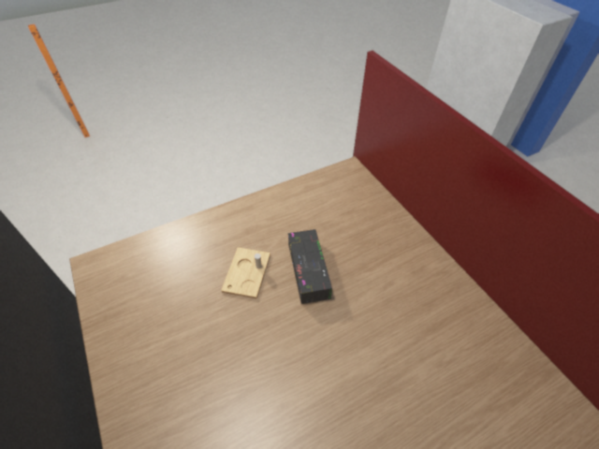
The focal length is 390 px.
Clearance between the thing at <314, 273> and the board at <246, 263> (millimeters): 60
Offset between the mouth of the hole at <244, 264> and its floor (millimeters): 9
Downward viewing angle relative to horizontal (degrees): 50
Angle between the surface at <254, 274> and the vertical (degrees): 89
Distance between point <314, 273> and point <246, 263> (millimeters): 218
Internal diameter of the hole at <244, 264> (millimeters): 42
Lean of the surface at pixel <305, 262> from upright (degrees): 90
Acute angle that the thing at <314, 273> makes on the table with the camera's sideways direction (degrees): 79
